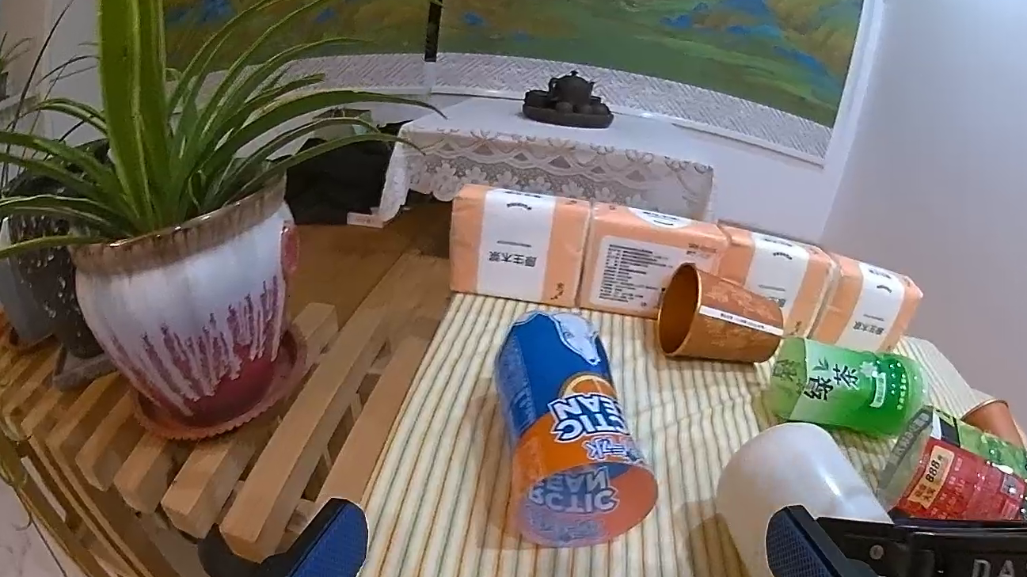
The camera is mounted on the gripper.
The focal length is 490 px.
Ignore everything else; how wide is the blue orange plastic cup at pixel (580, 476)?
Best guess: 2.2 inches.
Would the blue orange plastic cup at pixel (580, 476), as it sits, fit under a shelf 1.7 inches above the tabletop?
no
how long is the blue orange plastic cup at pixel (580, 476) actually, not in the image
That's around 4.9 inches.
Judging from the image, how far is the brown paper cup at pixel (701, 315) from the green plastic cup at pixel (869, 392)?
It's about 5.4 inches.
